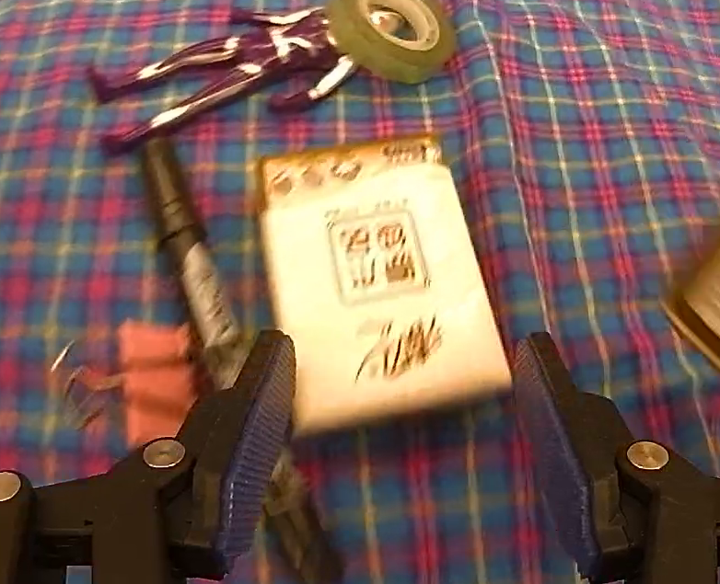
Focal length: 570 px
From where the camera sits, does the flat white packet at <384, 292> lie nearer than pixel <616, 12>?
yes

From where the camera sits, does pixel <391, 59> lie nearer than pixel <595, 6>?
yes

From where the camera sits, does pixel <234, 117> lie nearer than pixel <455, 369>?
no

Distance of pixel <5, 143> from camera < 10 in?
yes

